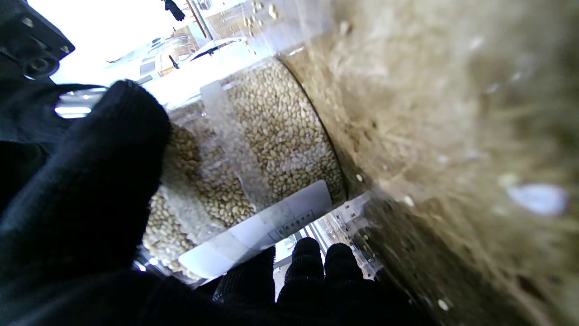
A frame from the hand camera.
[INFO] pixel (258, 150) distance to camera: 83 mm
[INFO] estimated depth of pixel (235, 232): 85 mm
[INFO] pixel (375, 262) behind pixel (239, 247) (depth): 27 mm
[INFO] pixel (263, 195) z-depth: 84 mm
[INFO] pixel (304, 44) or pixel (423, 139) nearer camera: pixel (423, 139)
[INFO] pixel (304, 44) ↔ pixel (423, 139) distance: 43 mm
